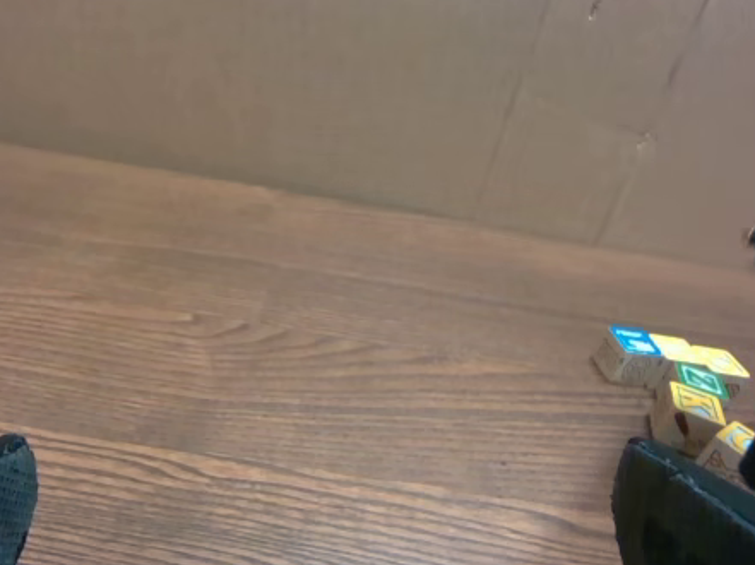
Left or right of the claw is the yellow-faced cube @ x=685, y=415? Answer: right
how much further forward from fingertips to the yellow-faced cube @ x=685, y=415
Use cm. Answer: 19.9 centimeters
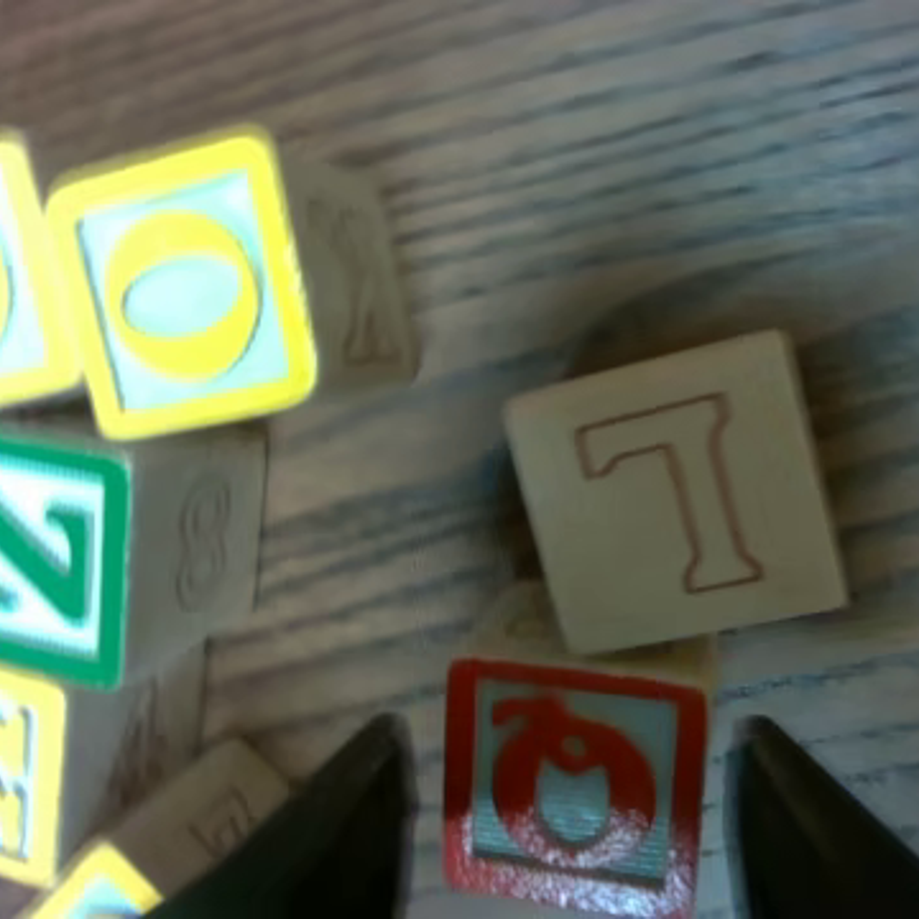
Left or right of the claw is the green-faced cube @ x=90, y=534? Answer: left
how much further forward from fingertips to the green-faced cube @ x=90, y=534
Use cm. Answer: 1.5 centimeters
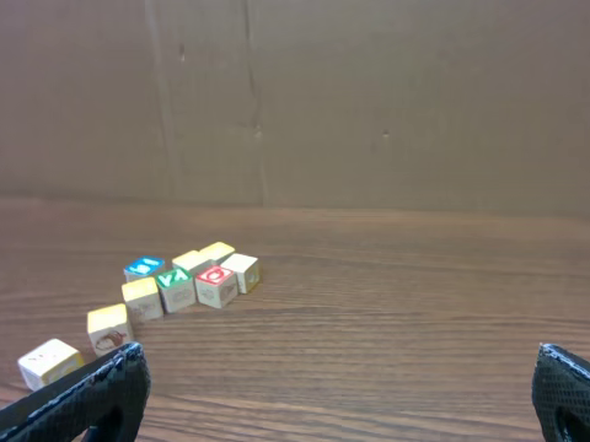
Left or right of the claw is the yellow-faced cube @ x=53, y=360? Answer: left
how much further forward from fingertips to the green-faced cube @ x=176, y=281
Use cm. Answer: 26.4 centimeters
